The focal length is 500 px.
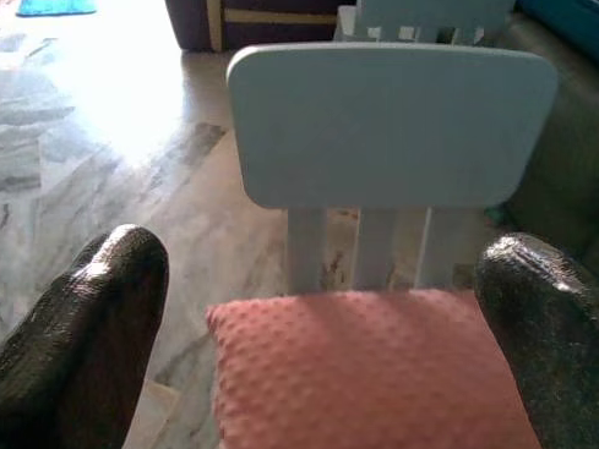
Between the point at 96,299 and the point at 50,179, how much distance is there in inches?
56.10

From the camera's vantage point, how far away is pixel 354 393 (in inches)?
20.16

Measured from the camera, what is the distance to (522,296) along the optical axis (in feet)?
0.286

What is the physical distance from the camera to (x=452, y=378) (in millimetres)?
526

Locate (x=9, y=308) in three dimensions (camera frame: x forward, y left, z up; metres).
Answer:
(1.015, 0.602, -0.175)

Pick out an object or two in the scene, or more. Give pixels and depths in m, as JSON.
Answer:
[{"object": "pillow", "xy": [375, 392], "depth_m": 0.512}]

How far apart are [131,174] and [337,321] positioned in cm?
97.1

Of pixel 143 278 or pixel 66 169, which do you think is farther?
pixel 66 169

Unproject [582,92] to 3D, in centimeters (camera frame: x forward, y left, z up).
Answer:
(96.2, -54.8, 25.6)

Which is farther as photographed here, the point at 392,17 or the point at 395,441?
the point at 392,17

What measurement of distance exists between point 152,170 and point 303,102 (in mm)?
953

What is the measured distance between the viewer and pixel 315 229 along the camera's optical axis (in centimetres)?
62.5

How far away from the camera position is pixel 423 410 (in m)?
0.503

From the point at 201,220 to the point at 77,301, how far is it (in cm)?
119.3

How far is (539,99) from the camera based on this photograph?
56.3 cm

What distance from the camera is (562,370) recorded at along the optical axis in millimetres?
76

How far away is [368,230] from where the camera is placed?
634 mm
